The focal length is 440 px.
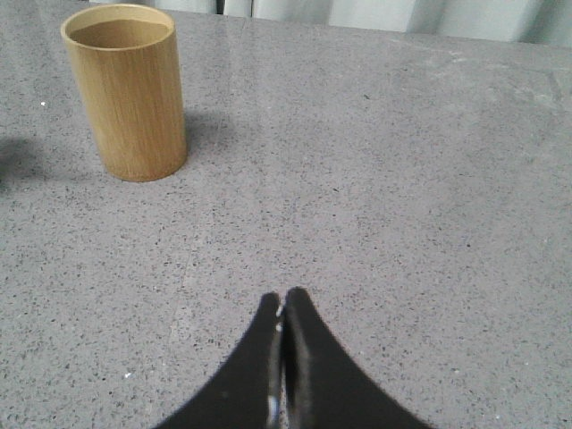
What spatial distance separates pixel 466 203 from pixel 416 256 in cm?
9.0

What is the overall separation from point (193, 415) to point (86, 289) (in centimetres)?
29.2

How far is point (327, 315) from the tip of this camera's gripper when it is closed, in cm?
21.5

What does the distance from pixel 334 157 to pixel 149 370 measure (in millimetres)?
266

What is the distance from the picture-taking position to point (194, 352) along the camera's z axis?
0.296 meters

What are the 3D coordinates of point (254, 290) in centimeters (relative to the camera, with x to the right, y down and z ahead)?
(-2.2, 6.6, 33.3)

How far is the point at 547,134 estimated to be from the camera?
0.509 metres

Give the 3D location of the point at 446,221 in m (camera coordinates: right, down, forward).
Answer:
(0.148, 0.015, 0.400)

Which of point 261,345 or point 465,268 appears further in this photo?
point 465,268

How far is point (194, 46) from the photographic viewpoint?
0.590 metres

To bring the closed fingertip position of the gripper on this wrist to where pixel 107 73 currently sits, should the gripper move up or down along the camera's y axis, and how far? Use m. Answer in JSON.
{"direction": "up", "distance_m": 0.126}

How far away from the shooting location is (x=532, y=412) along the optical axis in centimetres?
28.5

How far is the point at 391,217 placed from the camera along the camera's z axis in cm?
39.7

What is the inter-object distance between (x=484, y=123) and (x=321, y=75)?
0.204 m

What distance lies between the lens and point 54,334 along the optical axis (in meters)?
0.297

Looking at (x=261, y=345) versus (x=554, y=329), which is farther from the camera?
(x=554, y=329)

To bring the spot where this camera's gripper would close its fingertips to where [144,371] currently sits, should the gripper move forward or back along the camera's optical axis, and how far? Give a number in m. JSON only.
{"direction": "forward", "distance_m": 0.168}

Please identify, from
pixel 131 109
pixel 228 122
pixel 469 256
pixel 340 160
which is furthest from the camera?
pixel 228 122

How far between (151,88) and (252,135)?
145 millimetres

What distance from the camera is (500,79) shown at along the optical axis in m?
0.589

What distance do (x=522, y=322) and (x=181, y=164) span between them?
1.038 ft

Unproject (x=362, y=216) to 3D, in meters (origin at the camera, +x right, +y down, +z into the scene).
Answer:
(0.071, 0.011, 0.395)

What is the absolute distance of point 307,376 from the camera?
0.075 m

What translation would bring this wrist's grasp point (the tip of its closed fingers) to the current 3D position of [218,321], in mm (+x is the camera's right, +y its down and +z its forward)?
(-49, 51, 197)

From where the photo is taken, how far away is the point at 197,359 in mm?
293

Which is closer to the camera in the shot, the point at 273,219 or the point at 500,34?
the point at 273,219

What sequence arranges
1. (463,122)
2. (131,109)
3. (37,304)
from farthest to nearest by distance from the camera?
1. (463,122)
2. (131,109)
3. (37,304)
